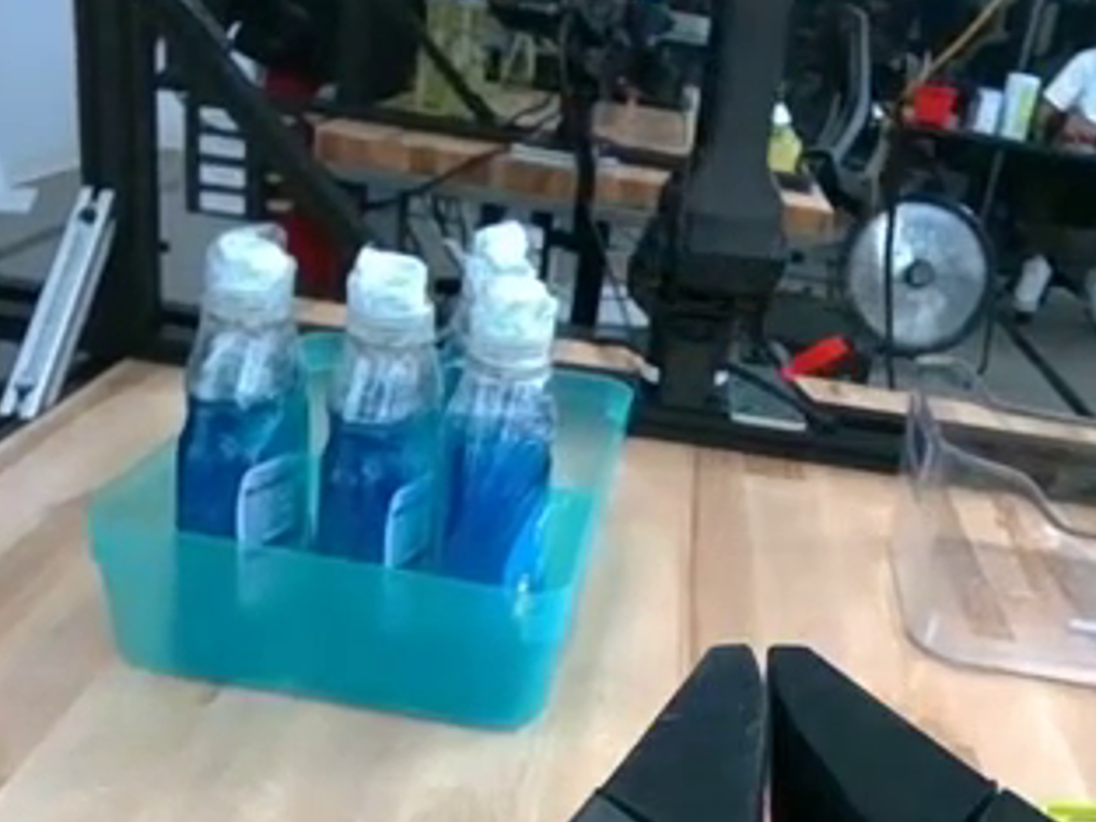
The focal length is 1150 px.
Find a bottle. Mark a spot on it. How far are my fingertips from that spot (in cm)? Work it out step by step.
Where the fingertips would meet: pixel (790, 715), depth ~ 10.9 cm
Bottle: pixel (383, 449), depth ~ 40.7 cm
Forward = object depth - fingertip depth = 40.7 - 10.9 = 29.8 cm
Right of the fingertips ~ -11.6 cm
Down from the fingertips ~ -4.4 cm
Straight-line distance = sqrt(forward**2 + right**2 + down**2) = sqrt(29.8**2 + (-11.6)**2 + (-4.4)**2) = 32.3 cm
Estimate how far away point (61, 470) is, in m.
0.581
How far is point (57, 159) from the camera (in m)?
3.775
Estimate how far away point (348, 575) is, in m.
0.417
